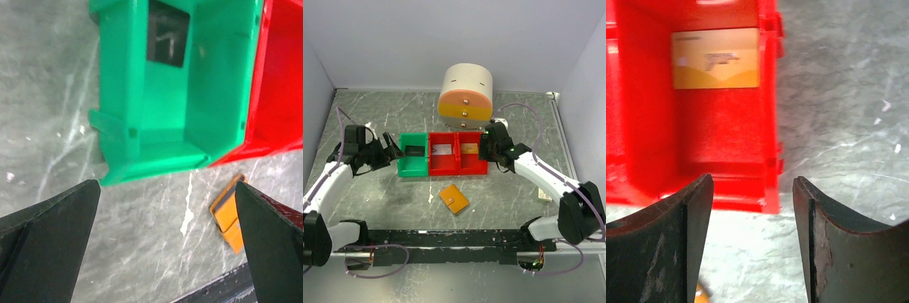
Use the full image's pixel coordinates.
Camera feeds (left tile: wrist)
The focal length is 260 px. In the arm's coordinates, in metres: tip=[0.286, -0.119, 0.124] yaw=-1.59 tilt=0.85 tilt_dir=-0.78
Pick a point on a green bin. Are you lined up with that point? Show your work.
Green bin: at (164, 147)
Where the gripper would land, going straight down: (106, 149)
Offset right in the picture ≈ 0.060 m
Offset up in the picture ≈ -0.008 m
Picture right, in the arm's axes = (cos(yaw), sin(yaw)) = (cos(-1.59), sin(-1.59)) = (-0.019, -1.000)
Picture up, in the arm's axes = (-sin(yaw), cos(yaw)) = (1.000, -0.019)
Move = offset right × picture right + offset up × picture up = 0.060 × (-0.019, -1.000) + (-0.008) × (1.000, -0.019) = (-0.009, -0.060) m
Goal = tip + move = (0.286, -0.119) + (-0.009, -0.060) = (0.277, -0.179) m
Length of the move = √((-0.009)² + (-0.060)²) = 0.061 m
Lined up (within 0.02 m)? 0.061 ≥ 0.02, so no
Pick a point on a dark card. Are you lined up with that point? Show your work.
Dark card: at (167, 37)
Where the gripper would land, going straight down: (106, 149)
Offset right in the picture ≈ 0.072 m
Offset up in the picture ≈ 0.098 m
Picture right, in the arm's axes = (cos(yaw), sin(yaw)) = (cos(-1.59), sin(-1.59)) = (-0.019, -1.000)
Picture up, in the arm's axes = (-sin(yaw), cos(yaw)) = (1.000, -0.019)
Move = offset right × picture right + offset up × picture up = 0.072 × (-0.019, -1.000) + 0.098 × (1.000, -0.019) = (0.097, -0.074) m
Goal = tip + move = (0.286, -0.119) + (0.097, -0.074) = (0.383, -0.193) m
Length of the move = √(0.097² + (-0.074)²) = 0.122 m
Lined up (within 0.02 m)? 0.122 ≥ 0.02, so no
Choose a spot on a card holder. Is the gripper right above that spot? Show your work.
Card holder: at (229, 212)
Where the gripper would land, going straight down: (106, 149)
Offset right in the picture ≈ 0.166 m
Offset up in the picture ≈ -0.120 m
Picture right, in the arm's axes = (cos(yaw), sin(yaw)) = (cos(-1.59), sin(-1.59)) = (-0.019, -1.000)
Picture up, in the arm's axes = (-sin(yaw), cos(yaw)) = (1.000, -0.019)
Move = offset right × picture right + offset up × picture up = 0.166 × (-0.019, -1.000) + (-0.120) × (1.000, -0.019) = (-0.123, -0.164) m
Goal = tip + move = (0.286, -0.119) + (-0.123, -0.164) = (0.163, -0.283) m
Length of the move = √((-0.123)² + (-0.164)²) = 0.205 m
Lined up (within 0.02 m)? 0.205 ≥ 0.02, so no
